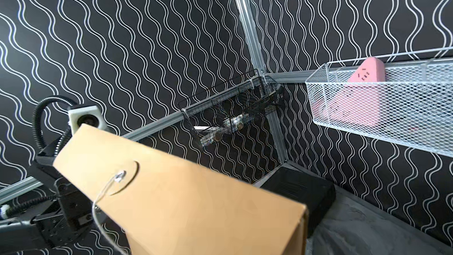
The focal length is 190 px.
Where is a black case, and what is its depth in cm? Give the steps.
Location: (302, 187)
Edges: (280, 167), (324, 214)
Span in the image = √((324 - 280)² + (214 - 167)²) = 64 px
Real span ≈ 23.4 cm
Depth = focal length · real span / span in the image = 190 · 23.4 / 64 = 69.5 cm
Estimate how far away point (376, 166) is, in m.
0.563
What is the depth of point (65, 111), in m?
0.552
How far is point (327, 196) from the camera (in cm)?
61.7
